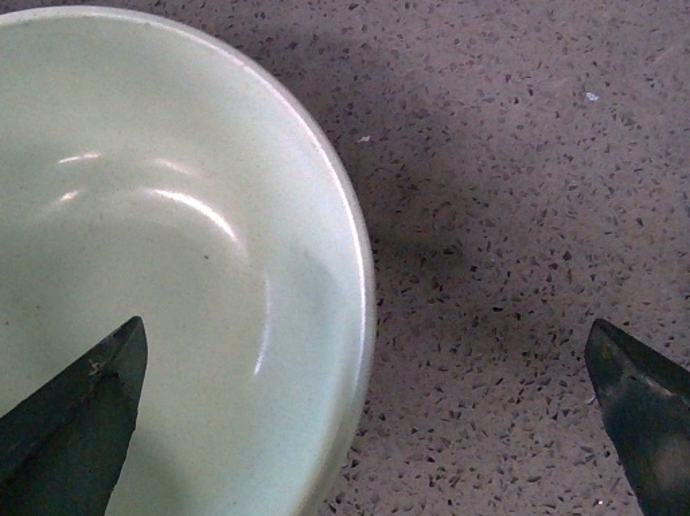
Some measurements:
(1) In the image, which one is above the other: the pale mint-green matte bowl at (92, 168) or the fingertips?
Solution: The pale mint-green matte bowl at (92, 168).
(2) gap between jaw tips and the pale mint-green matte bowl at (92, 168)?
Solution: Approximately 9.9 cm.
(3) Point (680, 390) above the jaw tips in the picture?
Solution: No.
